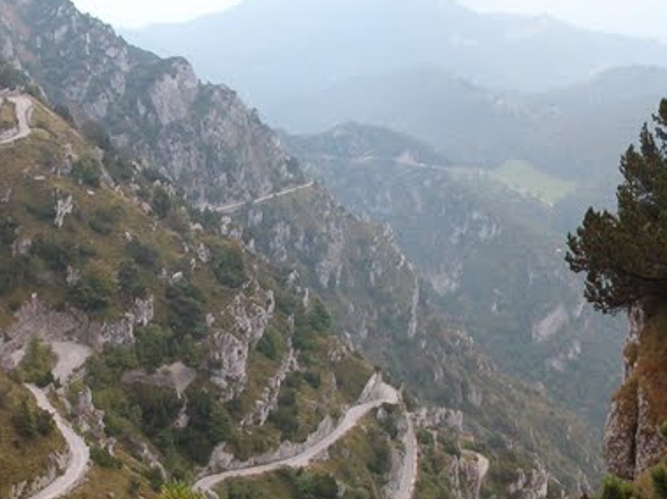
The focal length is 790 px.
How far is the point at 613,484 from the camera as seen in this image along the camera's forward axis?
1350 centimetres

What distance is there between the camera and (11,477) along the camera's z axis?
73.0 m

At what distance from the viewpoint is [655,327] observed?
35.6m

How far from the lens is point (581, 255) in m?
37.1

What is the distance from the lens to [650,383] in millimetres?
33569
